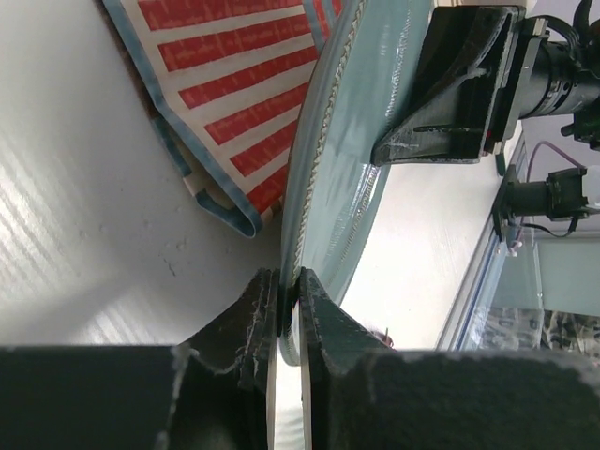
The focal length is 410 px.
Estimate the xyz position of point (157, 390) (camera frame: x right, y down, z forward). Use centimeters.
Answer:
(-1.1, 1.3, 3.3)

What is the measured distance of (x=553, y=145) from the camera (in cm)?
92.4

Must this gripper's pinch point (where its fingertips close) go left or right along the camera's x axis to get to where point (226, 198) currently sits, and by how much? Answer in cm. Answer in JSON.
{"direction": "left", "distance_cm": 3.4}

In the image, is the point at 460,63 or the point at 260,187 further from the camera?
the point at 460,63

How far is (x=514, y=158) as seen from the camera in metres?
0.840

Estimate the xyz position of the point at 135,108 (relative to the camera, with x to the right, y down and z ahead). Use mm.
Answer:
(-69, -50, 172)

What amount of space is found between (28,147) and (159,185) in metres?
0.052

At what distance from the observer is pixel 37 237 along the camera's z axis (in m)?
0.142

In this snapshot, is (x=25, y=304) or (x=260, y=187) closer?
(x=25, y=304)

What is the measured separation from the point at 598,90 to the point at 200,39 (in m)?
0.320

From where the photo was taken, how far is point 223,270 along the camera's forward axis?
20.9cm

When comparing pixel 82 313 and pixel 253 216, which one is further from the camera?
pixel 253 216

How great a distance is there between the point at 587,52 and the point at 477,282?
0.362 metres

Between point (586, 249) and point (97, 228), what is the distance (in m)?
1.226

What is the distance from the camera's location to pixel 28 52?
141mm

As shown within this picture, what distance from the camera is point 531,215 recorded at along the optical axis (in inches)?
28.76

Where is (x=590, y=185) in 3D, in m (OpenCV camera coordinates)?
(0.464, -0.064, 0.644)

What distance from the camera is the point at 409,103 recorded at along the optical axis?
0.288 metres

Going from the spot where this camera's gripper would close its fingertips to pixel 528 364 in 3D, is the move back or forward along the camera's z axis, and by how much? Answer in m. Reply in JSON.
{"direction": "back", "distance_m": 0.117}

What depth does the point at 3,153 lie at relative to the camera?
0.134 metres

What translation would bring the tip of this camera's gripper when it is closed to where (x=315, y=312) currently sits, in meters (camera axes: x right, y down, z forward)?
(0.005, 0.003, -0.050)

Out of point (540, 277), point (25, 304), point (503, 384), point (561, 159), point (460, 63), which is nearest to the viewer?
point (503, 384)

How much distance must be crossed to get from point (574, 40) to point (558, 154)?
2.447 ft

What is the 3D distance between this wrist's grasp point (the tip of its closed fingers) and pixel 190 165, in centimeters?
7.9

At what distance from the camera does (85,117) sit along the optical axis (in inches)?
6.13

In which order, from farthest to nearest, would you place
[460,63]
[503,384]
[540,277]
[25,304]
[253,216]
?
1. [540,277]
2. [460,63]
3. [253,216]
4. [25,304]
5. [503,384]

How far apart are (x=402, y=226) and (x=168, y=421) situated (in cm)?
35.8
